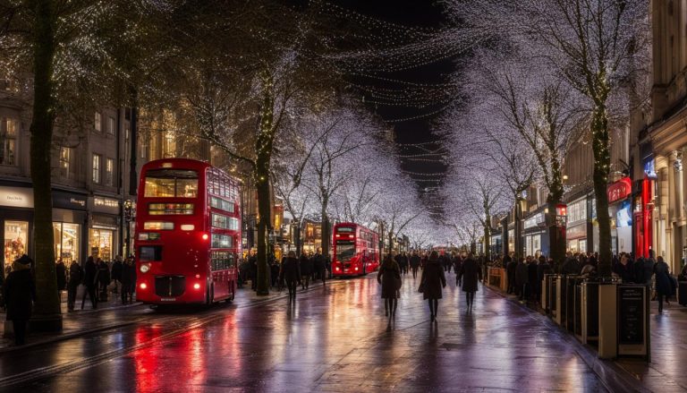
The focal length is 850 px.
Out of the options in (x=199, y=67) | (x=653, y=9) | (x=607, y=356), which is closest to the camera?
(x=607, y=356)

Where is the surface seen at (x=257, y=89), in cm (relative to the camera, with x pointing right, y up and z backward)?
(-383, 477, -3772)

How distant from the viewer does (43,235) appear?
18.6m

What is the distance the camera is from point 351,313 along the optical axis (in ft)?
80.7

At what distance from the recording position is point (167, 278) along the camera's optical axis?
26031 millimetres

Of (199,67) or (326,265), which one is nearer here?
(199,67)

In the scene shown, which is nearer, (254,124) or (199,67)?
(199,67)

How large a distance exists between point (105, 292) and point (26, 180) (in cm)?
702

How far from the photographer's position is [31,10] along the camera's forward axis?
17.9 meters

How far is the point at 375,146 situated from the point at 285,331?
50.1 metres

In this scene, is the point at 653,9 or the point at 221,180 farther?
the point at 653,9

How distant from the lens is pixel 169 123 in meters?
43.2

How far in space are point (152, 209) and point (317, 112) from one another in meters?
16.9

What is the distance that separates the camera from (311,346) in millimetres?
15719

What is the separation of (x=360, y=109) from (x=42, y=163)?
44.2 metres

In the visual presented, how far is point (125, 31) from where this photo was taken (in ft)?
63.6

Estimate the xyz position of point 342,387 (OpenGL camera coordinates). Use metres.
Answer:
(-0.02, -2.46, -10.97)

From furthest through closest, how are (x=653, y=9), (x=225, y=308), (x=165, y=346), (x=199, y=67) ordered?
(x=653, y=9), (x=225, y=308), (x=199, y=67), (x=165, y=346)

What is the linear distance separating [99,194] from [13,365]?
28.2m

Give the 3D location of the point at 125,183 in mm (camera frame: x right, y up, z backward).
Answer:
(-11382, 654, -44375)

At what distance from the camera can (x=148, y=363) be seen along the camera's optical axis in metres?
13.4

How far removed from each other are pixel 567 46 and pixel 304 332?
1219cm

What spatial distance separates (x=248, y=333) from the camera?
60.7ft
